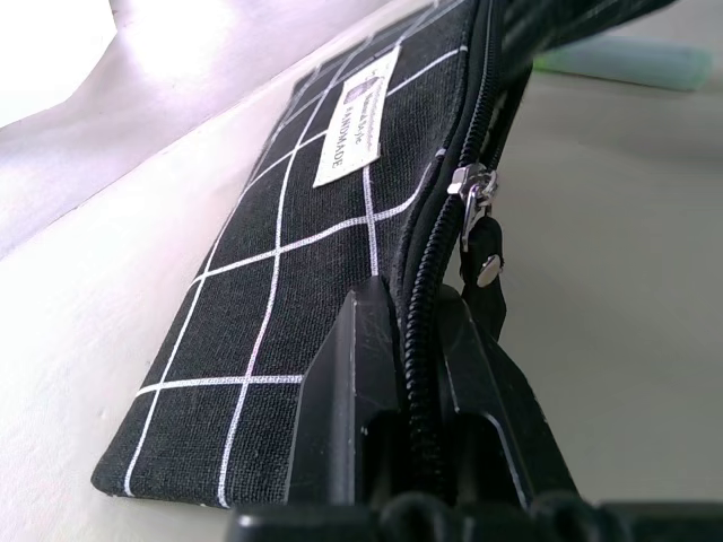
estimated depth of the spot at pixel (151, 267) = 17.0 cm
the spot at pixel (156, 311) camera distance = 15.6 cm
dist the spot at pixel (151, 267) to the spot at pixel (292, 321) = 8.2 cm
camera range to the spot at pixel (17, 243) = 18.6 cm
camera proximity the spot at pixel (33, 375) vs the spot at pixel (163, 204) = the spot at pixel (33, 375)
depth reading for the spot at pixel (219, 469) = 9.9 cm
